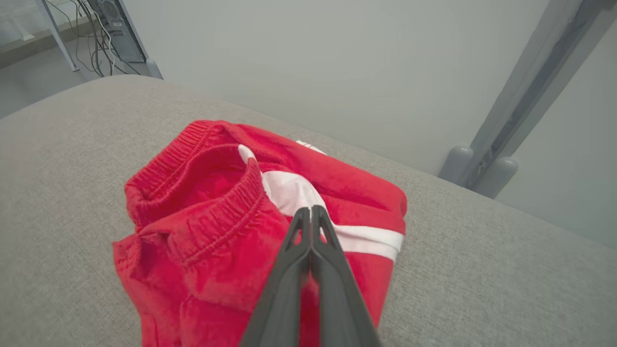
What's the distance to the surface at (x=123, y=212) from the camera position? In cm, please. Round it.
Approx. 21 centimeters.
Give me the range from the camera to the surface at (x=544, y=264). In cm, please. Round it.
Approx. 15 centimeters.
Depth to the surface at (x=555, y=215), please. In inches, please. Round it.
Approx. 16 inches.
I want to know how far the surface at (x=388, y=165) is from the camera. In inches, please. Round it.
Approx. 9 inches.
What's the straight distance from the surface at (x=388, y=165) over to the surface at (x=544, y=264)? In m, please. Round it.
Approx. 0.14 meters.
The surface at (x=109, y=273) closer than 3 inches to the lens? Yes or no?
No.
